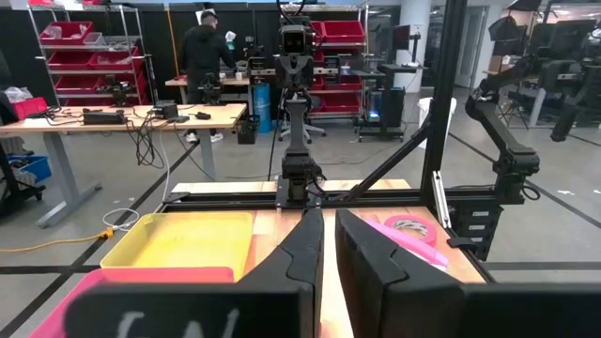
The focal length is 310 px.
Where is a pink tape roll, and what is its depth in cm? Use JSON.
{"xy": [399, 222], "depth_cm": 76.3}
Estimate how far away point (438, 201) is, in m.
0.785
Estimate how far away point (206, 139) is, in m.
2.491
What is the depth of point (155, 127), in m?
1.973
